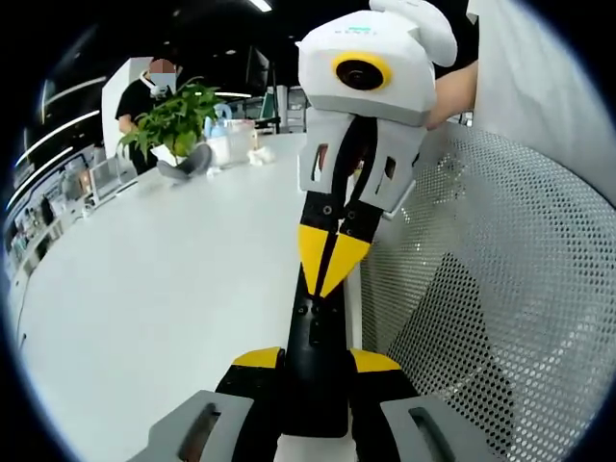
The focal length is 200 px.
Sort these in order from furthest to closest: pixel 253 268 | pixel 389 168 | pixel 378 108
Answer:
1. pixel 253 268
2. pixel 389 168
3. pixel 378 108

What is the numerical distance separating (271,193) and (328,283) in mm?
257

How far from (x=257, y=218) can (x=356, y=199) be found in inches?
7.33

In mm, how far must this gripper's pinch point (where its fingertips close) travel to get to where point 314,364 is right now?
29

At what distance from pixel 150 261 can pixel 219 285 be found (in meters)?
0.127

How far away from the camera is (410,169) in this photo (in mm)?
109

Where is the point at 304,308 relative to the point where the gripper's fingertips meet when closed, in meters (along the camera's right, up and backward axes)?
(-0.007, 0.009, -0.013)

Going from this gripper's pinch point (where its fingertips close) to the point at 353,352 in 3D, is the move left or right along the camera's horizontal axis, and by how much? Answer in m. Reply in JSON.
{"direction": "right", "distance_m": 0.021}

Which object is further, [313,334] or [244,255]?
[244,255]

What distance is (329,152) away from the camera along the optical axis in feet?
0.392

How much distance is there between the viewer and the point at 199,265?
0.634ft

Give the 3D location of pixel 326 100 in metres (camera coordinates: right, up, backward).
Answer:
(0.005, 0.091, -0.100)

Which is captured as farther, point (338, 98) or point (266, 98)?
point (266, 98)

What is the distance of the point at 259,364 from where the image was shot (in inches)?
3.28

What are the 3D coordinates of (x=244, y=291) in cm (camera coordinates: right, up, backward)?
(-6.5, -3.6, -16.8)

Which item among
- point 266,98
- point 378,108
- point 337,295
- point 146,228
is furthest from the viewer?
point 266,98

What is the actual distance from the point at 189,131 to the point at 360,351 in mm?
669

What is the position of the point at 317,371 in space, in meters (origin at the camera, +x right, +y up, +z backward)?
(-0.001, -0.064, -0.094)

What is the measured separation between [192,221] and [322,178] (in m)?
0.248

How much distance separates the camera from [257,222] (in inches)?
10.25

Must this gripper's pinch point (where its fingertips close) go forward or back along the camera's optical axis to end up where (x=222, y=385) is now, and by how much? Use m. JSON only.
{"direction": "back", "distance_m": 0.060}

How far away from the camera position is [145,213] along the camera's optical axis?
31.5cm

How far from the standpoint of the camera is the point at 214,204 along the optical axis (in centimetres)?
31.6

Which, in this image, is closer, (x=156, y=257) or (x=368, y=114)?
(x=368, y=114)

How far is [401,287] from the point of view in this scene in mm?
177

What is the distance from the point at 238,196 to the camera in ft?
1.100

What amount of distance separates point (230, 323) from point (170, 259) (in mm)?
133
